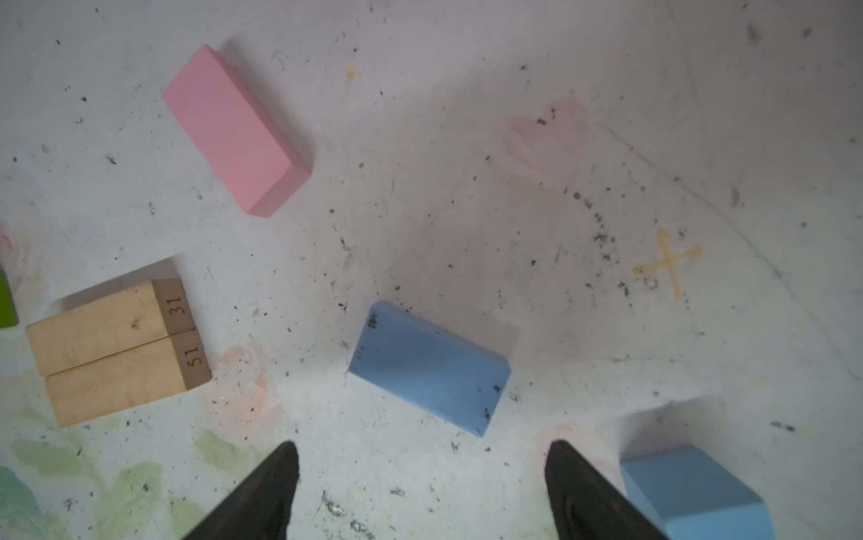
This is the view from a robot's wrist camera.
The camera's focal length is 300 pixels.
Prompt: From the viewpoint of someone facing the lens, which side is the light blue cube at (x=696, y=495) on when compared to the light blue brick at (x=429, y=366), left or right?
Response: left

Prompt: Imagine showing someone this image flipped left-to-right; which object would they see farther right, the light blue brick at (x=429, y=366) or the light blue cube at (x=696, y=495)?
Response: the light blue brick

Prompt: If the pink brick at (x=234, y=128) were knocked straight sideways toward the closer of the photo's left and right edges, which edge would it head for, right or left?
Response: left

